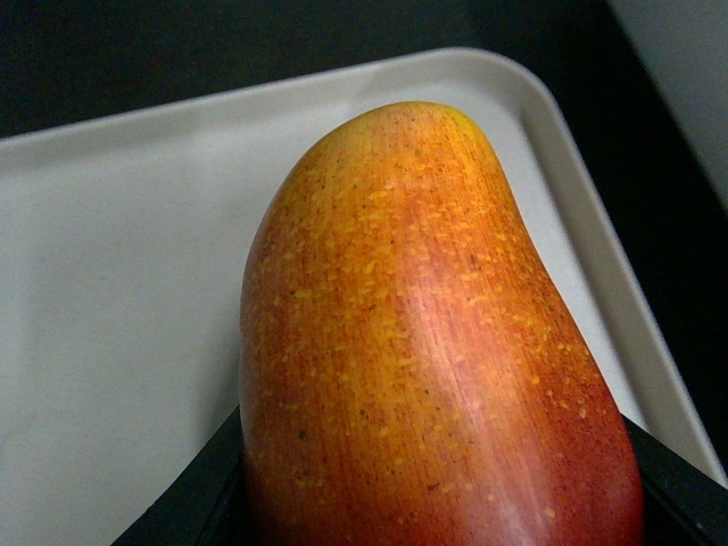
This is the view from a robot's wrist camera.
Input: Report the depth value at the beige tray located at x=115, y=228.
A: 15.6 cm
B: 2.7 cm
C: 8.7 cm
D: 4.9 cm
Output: A
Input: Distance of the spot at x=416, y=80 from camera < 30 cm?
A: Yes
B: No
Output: A
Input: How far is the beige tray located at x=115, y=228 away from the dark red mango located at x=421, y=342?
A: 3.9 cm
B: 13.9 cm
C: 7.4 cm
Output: B
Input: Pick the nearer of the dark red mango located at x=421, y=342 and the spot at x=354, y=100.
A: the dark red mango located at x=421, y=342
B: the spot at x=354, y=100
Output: A
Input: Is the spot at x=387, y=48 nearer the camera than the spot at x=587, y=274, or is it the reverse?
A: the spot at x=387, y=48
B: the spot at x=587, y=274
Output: B
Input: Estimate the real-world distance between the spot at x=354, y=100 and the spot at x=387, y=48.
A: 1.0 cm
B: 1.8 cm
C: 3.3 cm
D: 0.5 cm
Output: C
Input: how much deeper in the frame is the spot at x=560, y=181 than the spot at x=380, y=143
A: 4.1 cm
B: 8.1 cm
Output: B
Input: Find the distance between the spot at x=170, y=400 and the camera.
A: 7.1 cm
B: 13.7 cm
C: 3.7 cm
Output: B
